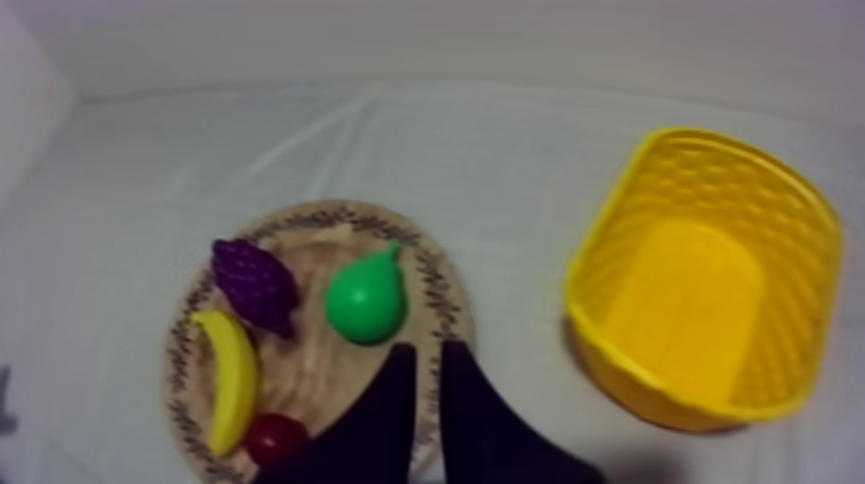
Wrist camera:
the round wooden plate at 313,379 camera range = 407 millimeters
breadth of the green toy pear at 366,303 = 62 millimeters
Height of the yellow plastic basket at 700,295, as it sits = 110 millimeters
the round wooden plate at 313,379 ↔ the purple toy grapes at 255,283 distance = 96 millimeters
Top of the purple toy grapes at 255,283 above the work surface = 51 millimeters
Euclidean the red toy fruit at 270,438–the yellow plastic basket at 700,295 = 370 millimeters
